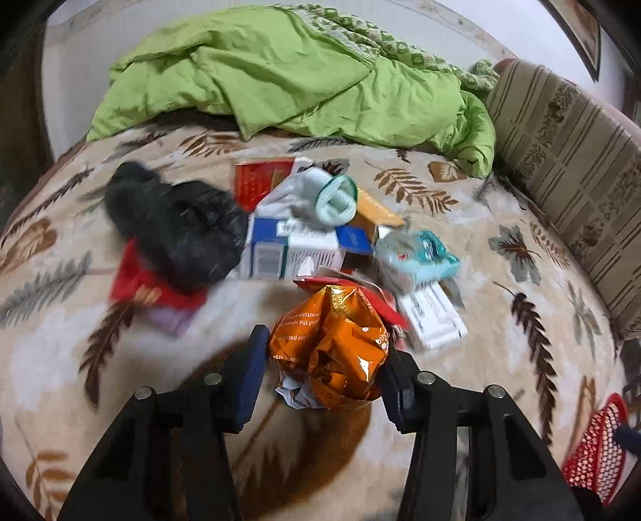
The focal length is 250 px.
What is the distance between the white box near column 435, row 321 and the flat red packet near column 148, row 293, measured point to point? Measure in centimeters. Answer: 19.6 centimeters.
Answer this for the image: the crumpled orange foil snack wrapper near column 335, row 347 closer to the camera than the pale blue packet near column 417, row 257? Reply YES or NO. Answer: YES.
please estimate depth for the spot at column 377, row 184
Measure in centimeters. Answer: 35.1 centimeters.
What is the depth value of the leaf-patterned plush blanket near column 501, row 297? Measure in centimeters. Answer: 22.4 centimeters.
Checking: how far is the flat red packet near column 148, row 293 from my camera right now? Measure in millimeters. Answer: 100 millimeters.
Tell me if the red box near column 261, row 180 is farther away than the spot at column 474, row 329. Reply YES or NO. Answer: YES.
